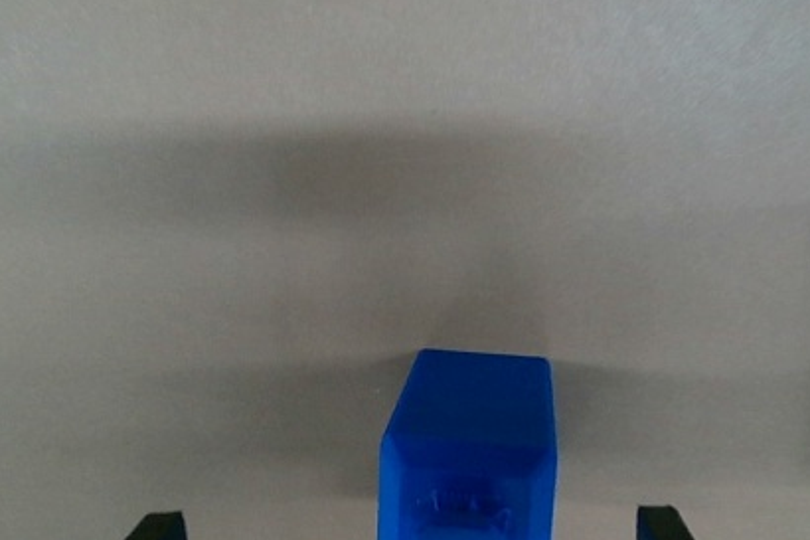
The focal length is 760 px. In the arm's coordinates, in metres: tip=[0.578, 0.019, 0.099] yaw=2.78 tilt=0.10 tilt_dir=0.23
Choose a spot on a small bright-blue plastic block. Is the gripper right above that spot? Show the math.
Small bright-blue plastic block: at (469, 459)
Going straight down, the gripper lands at: (444, 418)
Offset right in the image ≈ 0.008 m
Offset up in the image ≈ -0.007 m
Image right, in the arm's axes = (cos(yaw), sin(yaw)) = (cos(2.78), sin(2.78)) = (-0.935, 0.354)
Image up, in the arm's axes = (-sin(yaw), cos(yaw)) = (-0.354, -0.935)
Move = offset right × image right + offset up × image up = 0.008 × (-0.935, 0.354) + (-0.007) × (-0.354, -0.935) = (-0.005, 0.009) m
Goal = tip + move = (0.578, 0.019) + (-0.005, 0.009) = (0.573, 0.028) m
Distance to move = √((-0.005)² + 0.009²) = 0.010 m
Lined up (within 0.02 m)? 0.010 < 0.02, so yes
